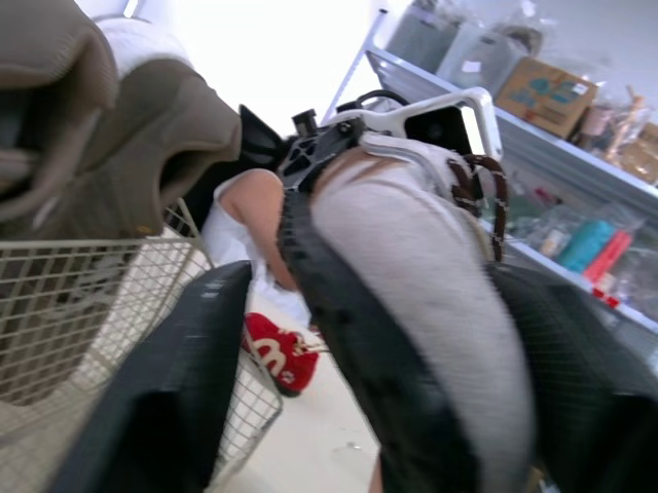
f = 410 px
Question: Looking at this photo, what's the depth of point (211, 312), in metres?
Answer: 0.074 m

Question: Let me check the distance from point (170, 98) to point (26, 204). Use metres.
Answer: 0.096 m

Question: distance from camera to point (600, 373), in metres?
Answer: 0.060 m

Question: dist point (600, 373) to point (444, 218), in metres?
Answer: 0.043 m

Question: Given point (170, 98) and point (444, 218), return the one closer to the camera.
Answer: Point (444, 218)

